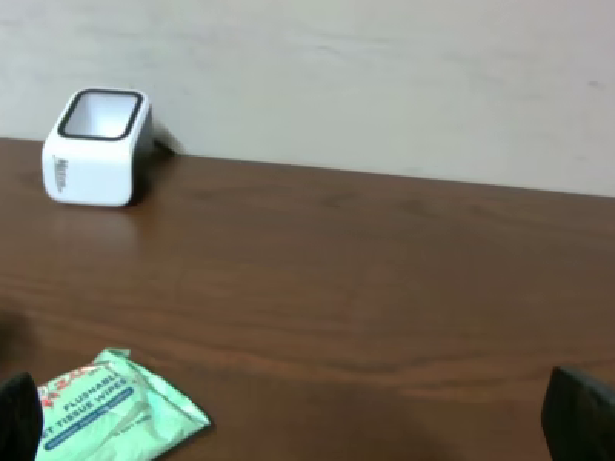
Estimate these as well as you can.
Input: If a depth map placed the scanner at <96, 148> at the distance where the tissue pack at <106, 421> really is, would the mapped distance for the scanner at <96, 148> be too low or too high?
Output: too low
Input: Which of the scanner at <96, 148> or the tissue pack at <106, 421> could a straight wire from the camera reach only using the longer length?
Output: the scanner
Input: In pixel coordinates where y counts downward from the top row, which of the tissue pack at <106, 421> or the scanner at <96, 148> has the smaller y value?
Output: the scanner
